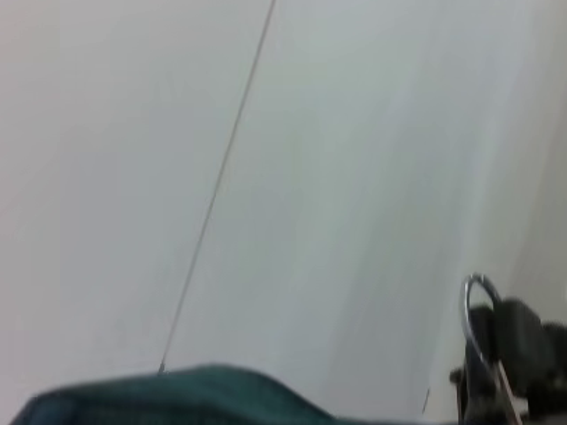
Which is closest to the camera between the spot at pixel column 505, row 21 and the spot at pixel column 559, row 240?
The spot at pixel column 505, row 21
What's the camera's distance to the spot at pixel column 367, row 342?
0.976 m
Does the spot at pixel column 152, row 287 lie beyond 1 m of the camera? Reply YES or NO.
NO
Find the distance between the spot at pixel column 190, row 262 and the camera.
0.641 m
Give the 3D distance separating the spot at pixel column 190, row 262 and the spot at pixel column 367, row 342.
0.391 m
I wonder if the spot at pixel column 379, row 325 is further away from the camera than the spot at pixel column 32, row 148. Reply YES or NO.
YES
